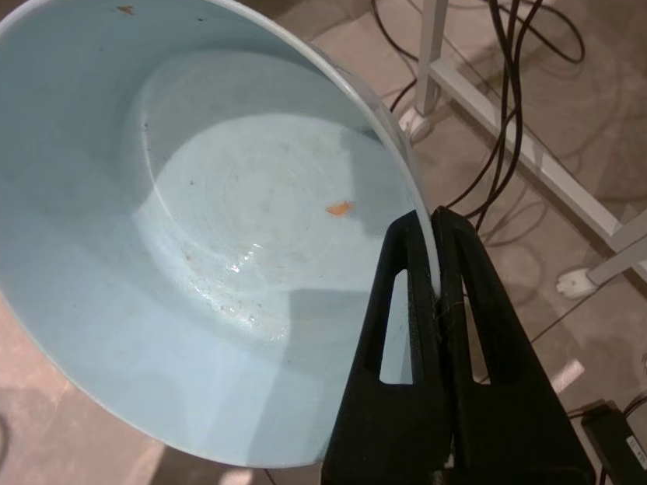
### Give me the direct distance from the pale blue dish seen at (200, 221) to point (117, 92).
I get 4.9 cm.

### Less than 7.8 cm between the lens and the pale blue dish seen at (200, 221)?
no

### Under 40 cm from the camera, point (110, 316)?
yes

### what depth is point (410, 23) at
85.6 cm.

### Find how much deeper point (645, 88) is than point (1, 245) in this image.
Roughly 61.5 cm.

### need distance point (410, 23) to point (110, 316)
About 82.5 cm.

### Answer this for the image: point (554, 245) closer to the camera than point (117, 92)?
no

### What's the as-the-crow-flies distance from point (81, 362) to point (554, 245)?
~68.9 cm

